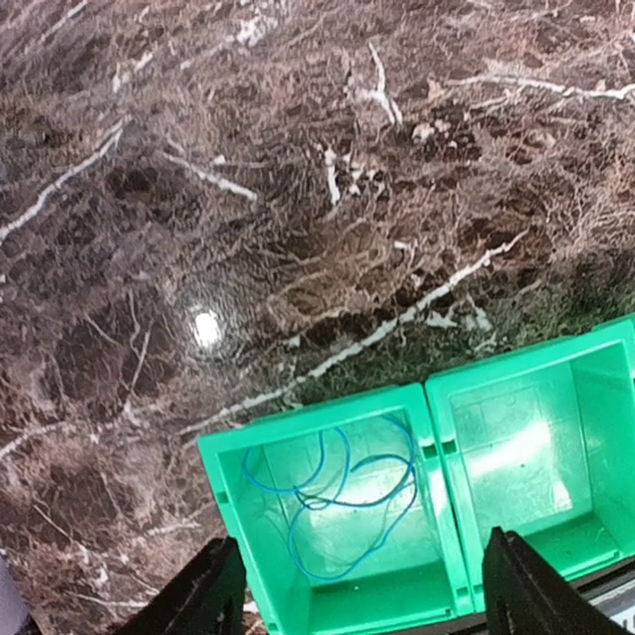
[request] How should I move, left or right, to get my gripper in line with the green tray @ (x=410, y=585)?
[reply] right
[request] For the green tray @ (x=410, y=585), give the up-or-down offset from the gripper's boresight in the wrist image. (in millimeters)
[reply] 199 down
